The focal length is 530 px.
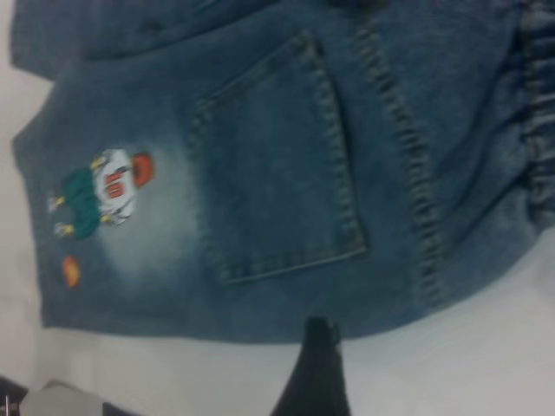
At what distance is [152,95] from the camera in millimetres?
388

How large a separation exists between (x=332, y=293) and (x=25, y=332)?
44.5 centimetres

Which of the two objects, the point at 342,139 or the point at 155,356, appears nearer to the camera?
the point at 342,139

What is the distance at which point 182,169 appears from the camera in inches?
14.87

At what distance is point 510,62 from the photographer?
0.747ft

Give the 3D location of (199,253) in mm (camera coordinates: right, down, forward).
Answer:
(-51, 29, 369)

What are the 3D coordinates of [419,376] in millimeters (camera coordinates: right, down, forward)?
(74, 83, 270)

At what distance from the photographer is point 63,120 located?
1.579 feet

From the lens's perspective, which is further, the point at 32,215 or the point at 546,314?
the point at 32,215

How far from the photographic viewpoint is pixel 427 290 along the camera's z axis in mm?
254

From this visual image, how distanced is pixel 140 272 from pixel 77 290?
4.40 inches

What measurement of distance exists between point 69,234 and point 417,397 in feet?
1.182

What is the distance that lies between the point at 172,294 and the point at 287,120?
170mm

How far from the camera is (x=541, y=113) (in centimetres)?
22.0

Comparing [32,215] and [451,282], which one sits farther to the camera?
[32,215]

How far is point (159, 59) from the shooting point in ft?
1.215

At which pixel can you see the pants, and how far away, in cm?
(277, 173), 31.3 cm

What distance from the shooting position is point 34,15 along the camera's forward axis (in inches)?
20.27
